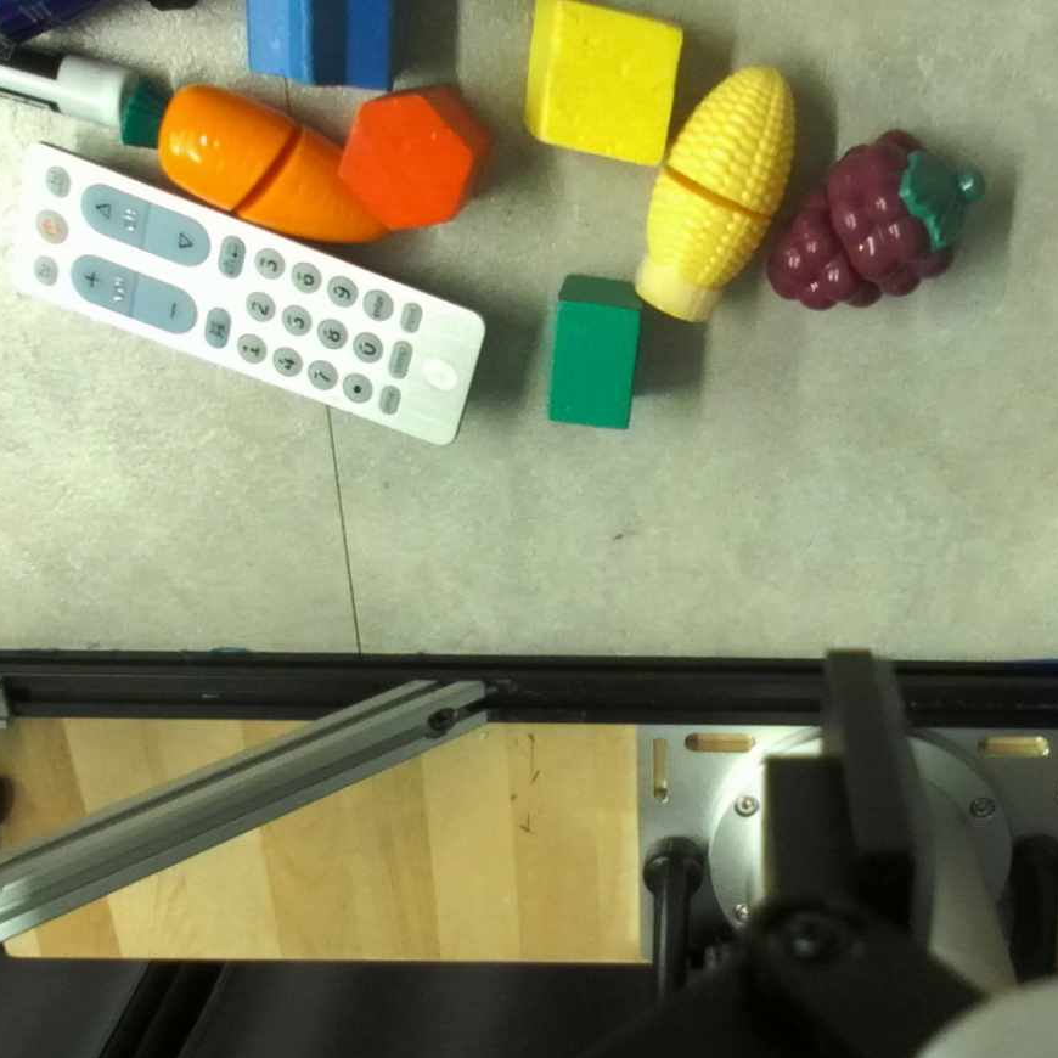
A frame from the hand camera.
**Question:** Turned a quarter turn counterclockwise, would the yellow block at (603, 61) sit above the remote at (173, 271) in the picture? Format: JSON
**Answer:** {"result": "yes"}

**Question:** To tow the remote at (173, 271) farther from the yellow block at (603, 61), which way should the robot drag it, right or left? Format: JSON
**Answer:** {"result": "left"}

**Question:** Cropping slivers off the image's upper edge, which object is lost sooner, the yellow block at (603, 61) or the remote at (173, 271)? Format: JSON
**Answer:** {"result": "the yellow block"}

